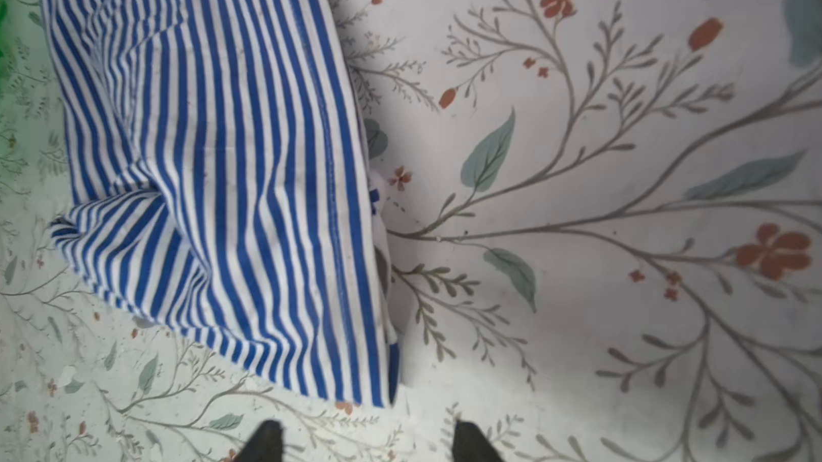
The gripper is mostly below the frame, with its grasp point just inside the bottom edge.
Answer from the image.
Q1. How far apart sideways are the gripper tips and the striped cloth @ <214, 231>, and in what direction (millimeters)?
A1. Left by 74 millimeters.

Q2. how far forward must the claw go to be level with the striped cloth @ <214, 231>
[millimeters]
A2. Roughly 92 millimeters.

